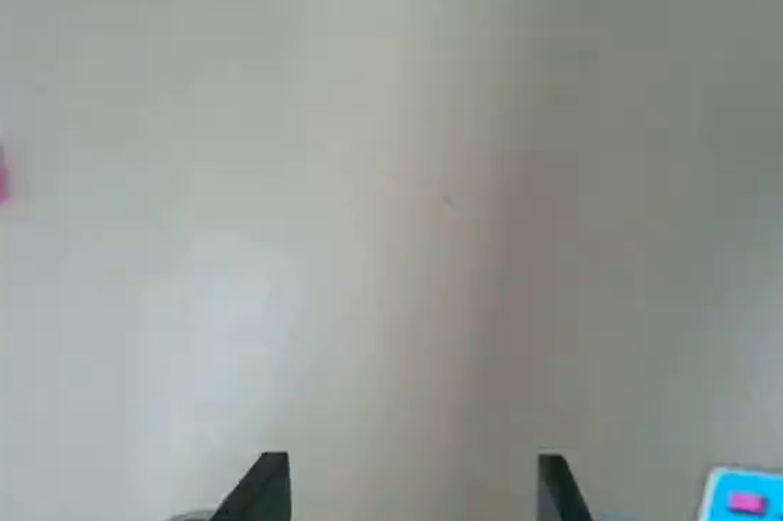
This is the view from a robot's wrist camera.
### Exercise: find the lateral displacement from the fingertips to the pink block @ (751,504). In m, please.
right: 0.200 meters

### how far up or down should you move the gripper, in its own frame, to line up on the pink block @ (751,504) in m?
down: 0.107 meters

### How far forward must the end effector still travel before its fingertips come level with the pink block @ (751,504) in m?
about 0.182 meters

